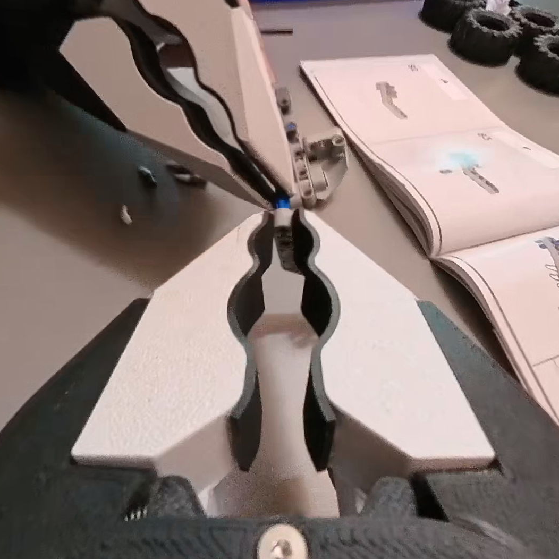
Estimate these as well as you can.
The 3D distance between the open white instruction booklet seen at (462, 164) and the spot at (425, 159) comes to 0.02 meters.
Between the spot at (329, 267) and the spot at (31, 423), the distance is 0.07 meters.
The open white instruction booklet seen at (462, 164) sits 0.26 meters from the camera.
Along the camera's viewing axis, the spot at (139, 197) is 0.23 meters out.
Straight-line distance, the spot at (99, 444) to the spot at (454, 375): 0.06 meters.
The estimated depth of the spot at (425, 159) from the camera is 0.26 meters.
